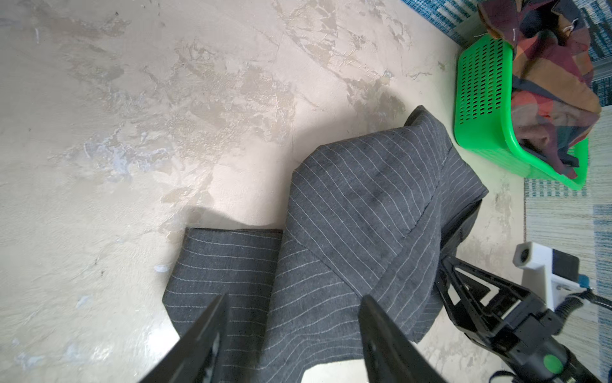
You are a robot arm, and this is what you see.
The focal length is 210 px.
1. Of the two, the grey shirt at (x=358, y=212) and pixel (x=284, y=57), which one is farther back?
pixel (x=284, y=57)
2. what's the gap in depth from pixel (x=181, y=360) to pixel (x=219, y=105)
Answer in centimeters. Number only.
18.0
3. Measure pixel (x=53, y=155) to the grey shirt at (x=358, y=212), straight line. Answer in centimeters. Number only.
27.7
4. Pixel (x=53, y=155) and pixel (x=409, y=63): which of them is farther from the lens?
pixel (x=409, y=63)
